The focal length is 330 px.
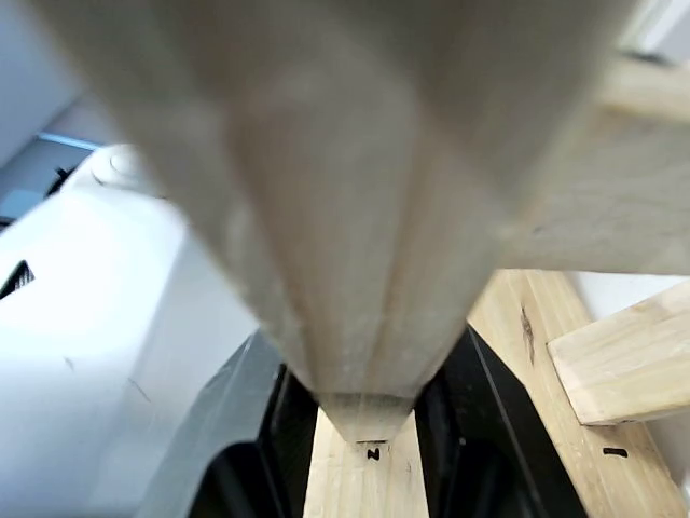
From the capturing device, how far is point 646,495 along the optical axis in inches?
5.95

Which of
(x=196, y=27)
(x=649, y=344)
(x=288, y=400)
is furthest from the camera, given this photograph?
(x=649, y=344)

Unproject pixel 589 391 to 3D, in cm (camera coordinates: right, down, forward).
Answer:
(12.6, 6.3, 17.8)

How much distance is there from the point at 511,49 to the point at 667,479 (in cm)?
20.3

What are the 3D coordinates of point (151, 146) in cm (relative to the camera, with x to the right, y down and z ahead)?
(-2.9, -1.8, 4.6)

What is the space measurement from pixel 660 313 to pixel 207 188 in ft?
0.643

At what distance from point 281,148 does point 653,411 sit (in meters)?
0.198

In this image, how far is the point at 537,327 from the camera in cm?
21.1

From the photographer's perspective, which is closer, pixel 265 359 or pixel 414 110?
pixel 414 110

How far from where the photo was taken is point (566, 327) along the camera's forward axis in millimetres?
199

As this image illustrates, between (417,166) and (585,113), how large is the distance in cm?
2.4

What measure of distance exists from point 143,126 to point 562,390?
0.748 feet

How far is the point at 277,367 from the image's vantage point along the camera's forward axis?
6.4 centimetres

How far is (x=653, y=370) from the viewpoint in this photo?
0.150 meters

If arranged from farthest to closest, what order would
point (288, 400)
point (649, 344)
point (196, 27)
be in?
point (649, 344)
point (288, 400)
point (196, 27)

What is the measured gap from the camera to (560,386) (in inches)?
7.63

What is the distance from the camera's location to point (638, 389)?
6.10 inches

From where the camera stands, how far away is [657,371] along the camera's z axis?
0.489 ft

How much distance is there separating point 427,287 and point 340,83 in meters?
0.032

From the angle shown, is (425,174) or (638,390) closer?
(425,174)

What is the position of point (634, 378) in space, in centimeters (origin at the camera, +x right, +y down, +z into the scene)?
(13.5, 5.0, 15.7)

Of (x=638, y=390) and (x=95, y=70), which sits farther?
(x=638, y=390)

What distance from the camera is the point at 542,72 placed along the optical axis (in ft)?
0.141
